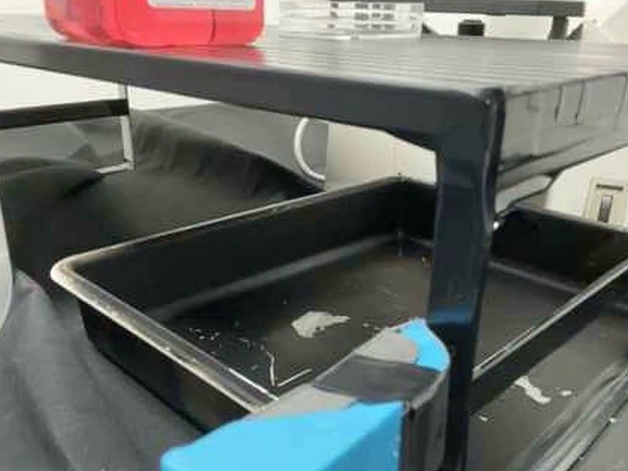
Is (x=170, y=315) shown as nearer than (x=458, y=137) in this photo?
No

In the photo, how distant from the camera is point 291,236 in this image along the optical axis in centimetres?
44.5

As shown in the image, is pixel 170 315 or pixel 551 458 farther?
pixel 170 315

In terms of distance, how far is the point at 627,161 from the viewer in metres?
0.497

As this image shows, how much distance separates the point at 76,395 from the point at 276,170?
1.286 ft

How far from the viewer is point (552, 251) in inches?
16.92

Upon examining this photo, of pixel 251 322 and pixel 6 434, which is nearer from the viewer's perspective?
pixel 6 434

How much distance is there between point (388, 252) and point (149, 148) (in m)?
0.370

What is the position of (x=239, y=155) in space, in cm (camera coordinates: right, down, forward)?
(-7.3, -7.8, 66.3)

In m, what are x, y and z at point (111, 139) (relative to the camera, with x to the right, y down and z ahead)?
(-0.228, -0.108, 0.772)

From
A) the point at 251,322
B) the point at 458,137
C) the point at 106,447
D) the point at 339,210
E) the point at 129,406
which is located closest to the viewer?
the point at 458,137

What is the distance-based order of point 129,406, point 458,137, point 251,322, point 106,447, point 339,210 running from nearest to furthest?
point 458,137 < point 106,447 < point 129,406 < point 251,322 < point 339,210

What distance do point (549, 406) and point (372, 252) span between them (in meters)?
0.205

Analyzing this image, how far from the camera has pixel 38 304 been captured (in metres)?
0.320

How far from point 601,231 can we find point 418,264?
0.121 metres

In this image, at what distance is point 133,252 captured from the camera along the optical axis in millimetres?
361

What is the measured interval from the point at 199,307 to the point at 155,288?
0.100 ft

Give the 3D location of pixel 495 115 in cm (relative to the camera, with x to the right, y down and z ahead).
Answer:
(4.0, -2.6, 14.6)

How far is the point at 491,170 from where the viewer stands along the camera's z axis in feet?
0.487

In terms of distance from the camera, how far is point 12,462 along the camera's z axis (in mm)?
259

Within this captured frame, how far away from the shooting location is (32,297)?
324 millimetres

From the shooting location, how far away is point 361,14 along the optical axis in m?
0.342

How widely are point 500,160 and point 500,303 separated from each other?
0.270m
